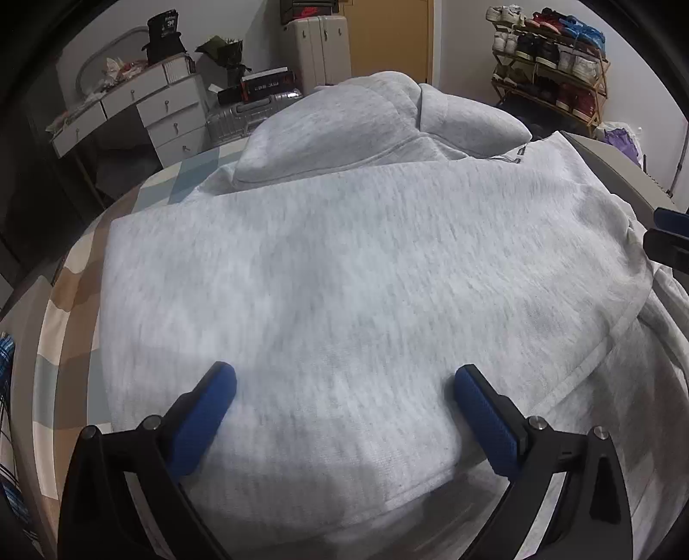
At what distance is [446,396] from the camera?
0.098 metres

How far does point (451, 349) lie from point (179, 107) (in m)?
1.436

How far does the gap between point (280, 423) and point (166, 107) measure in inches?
56.52

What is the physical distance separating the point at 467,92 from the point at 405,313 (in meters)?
2.046

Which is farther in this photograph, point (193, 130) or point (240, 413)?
point (193, 130)

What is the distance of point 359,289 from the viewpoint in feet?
0.407

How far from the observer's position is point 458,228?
5.66 inches

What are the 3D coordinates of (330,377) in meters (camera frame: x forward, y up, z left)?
(0.103, -0.034, 0.007)

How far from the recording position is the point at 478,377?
88 mm

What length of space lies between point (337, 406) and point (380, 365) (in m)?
0.024

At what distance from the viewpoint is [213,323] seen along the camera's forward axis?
4.61 inches

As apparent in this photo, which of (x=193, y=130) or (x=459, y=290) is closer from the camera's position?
(x=459, y=290)

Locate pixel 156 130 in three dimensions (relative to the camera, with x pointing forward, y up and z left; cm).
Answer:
(86.2, 79.7, 93.1)

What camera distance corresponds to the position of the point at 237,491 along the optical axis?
0.071 m

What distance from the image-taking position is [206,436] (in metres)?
0.074

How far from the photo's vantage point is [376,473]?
0.257 feet

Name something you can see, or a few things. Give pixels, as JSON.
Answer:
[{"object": "checked pastel bed cover", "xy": [72, 310]}]
